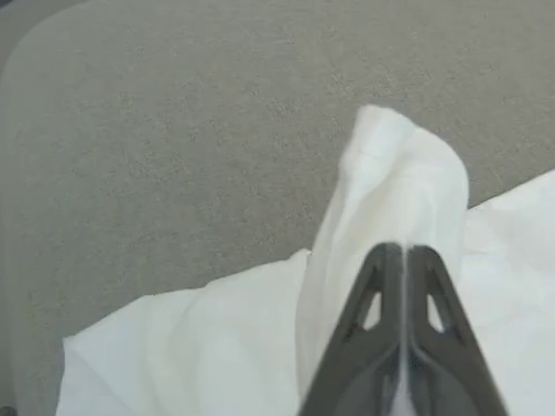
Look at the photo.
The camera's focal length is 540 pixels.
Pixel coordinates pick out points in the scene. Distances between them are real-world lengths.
> Based on this photo, what's the distance between the spot at column 186, row 99 and the spot at column 67, row 374? A rough figure will do.
8 inches
> Based on this photo, what's the distance between the spot at column 245, row 314 and the spot at column 213, row 55? A rough figure will do.
9 inches
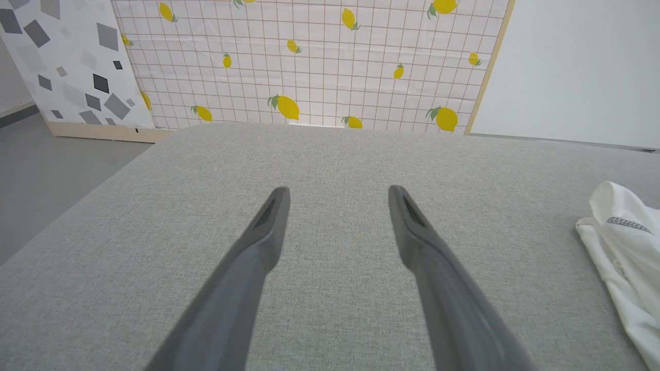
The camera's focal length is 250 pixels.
> Based on this photo, what's the distance between the spot at column 483, row 102 and the spot at column 563, row 186? A rough figure will do.
35 inches
> Based on this photo, what's the distance between the spot at column 161, row 187 and the spot at column 137, row 284? A rough figure will do.
5 inches
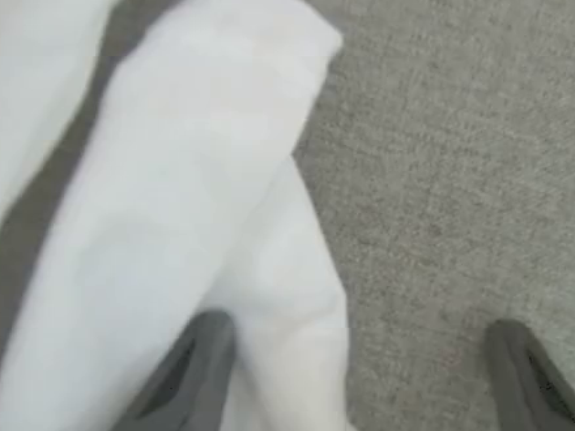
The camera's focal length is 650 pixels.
> Based on this photo, what's the distance between the spot at column 556, row 297 and the spot at column 529, row 144? A rough figure will do.
1 inch
> Based on this photo, what's the distance between the spot at column 520, row 379 and the spot at column 544, row 271? A rough figure will do.
1 inch
